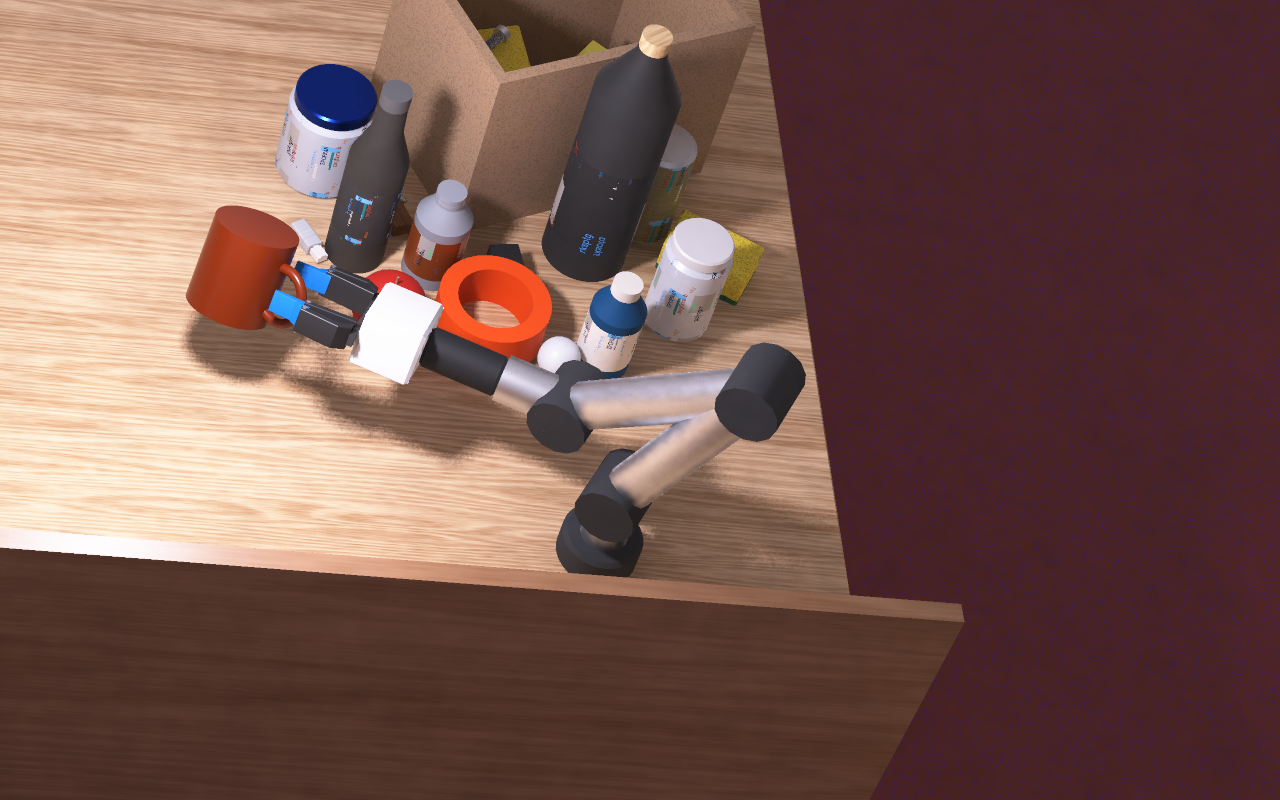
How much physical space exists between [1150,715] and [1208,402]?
1.765 feet

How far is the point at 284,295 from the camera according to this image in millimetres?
3183

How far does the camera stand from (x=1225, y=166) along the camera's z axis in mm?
4821

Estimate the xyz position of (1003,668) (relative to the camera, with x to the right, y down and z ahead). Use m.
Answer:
(0.437, 0.323, 4.146)

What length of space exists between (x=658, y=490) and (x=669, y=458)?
0.05 meters

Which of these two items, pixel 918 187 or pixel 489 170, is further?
pixel 918 187

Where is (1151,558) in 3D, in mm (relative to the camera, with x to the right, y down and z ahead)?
(640, 198, 4318)

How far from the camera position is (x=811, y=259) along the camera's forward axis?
4.51 m

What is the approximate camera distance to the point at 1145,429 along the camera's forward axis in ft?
14.63

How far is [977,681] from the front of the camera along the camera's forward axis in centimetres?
412.4

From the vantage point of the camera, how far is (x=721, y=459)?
3.40 metres

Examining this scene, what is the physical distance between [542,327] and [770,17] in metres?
1.50

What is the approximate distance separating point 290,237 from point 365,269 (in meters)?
0.23

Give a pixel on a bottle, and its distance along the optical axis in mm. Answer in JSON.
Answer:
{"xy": [438, 234], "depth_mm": 3389}

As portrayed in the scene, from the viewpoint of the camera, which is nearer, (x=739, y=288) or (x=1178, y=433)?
(x=739, y=288)

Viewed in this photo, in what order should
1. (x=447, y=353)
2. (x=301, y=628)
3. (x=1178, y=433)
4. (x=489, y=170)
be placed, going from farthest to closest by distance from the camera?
(x=1178, y=433), (x=489, y=170), (x=447, y=353), (x=301, y=628)

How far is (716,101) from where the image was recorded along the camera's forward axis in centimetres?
356.1

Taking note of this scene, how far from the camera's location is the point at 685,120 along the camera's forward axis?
3.56m
